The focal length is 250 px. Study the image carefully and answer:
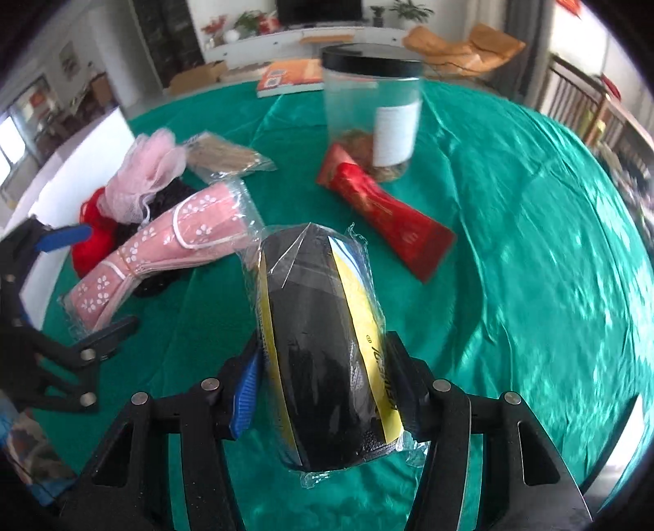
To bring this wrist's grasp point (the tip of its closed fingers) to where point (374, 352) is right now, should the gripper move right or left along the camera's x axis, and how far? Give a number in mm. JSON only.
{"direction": "right", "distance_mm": 19}

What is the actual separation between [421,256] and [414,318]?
1.60 inches

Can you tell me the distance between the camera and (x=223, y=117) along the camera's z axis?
32.9 cm

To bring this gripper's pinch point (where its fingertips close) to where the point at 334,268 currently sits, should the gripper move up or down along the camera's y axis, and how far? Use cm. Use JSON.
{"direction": "up", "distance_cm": 3.7}

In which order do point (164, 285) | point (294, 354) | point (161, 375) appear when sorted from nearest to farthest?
point (294, 354) < point (161, 375) < point (164, 285)

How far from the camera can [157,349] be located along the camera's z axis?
0.158 metres

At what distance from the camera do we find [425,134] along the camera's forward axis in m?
0.254

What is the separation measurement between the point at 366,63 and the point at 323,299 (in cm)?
15.2

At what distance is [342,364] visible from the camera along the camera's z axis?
0.090 m

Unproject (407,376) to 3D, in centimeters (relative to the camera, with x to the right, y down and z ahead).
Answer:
(3.0, 3.8, 8.1)

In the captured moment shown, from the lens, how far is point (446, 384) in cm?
7.4

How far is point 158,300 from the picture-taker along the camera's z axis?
0.179 m

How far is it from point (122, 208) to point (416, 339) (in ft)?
0.843

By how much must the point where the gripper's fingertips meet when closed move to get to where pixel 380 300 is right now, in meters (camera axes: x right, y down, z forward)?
(0.036, -0.017, 0.035)

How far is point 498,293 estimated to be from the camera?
0.510ft

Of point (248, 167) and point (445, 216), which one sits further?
point (248, 167)

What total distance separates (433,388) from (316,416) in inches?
1.70

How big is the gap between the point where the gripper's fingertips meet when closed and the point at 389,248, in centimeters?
8.9

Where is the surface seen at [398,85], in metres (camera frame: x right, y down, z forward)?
(0.052, -0.127, 0.134)

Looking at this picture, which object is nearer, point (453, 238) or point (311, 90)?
point (453, 238)

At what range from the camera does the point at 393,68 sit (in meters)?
0.122

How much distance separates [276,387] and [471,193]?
0.228m

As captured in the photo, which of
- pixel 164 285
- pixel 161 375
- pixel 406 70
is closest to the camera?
pixel 406 70

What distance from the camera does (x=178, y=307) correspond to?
175 mm

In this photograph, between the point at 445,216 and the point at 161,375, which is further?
the point at 445,216

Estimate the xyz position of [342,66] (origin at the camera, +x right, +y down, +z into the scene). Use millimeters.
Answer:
(13, -139, 130)

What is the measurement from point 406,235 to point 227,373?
130mm
